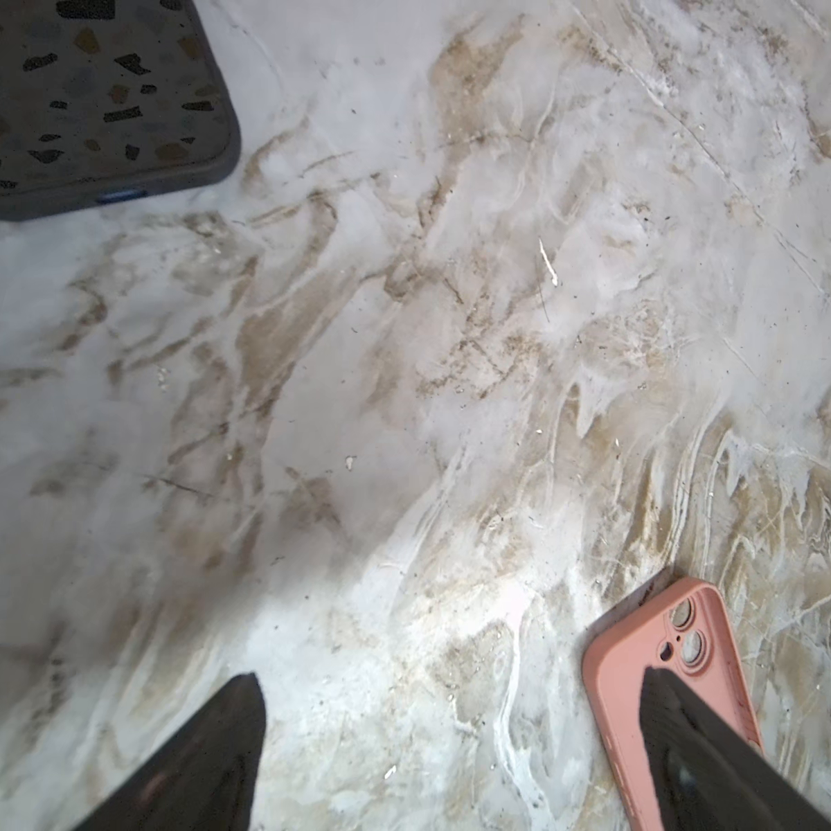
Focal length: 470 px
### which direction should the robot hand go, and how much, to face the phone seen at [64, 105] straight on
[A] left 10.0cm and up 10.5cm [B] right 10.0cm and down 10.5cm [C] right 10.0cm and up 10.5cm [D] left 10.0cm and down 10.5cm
A

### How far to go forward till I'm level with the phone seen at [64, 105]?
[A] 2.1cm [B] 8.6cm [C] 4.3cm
B

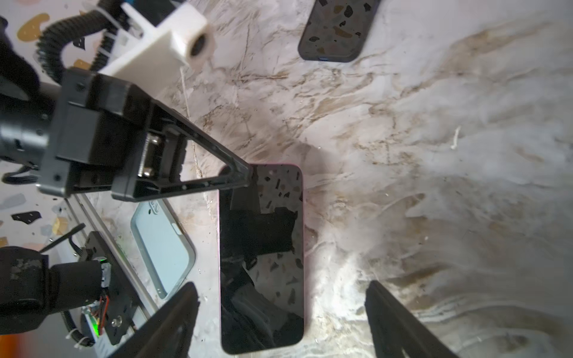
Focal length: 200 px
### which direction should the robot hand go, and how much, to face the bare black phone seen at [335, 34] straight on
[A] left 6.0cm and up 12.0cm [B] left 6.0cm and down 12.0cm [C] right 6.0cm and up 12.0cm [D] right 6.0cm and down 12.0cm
C

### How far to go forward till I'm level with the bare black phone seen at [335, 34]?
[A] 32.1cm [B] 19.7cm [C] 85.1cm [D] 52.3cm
B

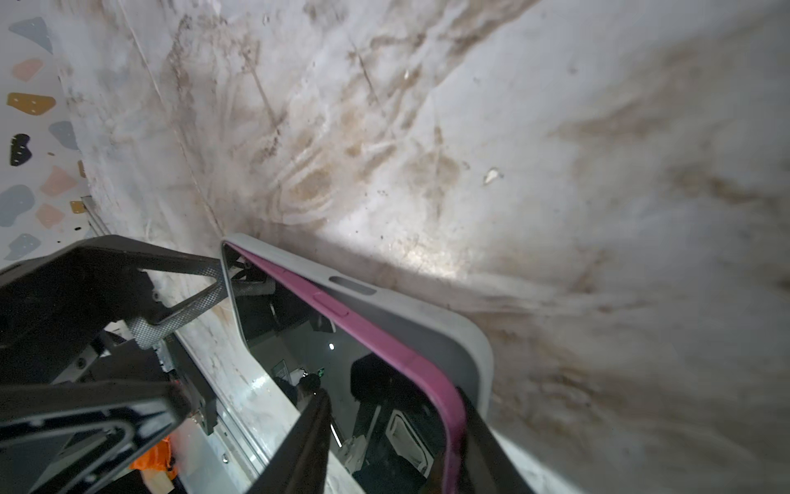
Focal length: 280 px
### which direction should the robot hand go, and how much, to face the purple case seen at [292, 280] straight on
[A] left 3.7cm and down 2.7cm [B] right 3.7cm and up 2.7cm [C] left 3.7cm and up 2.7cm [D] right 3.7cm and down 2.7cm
C

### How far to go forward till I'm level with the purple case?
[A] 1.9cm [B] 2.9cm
B

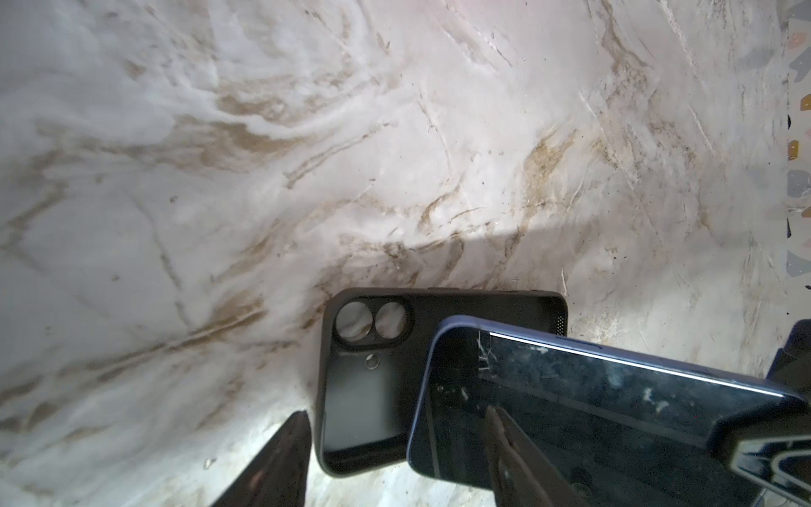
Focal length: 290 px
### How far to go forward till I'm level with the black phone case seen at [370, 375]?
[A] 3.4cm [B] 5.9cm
A

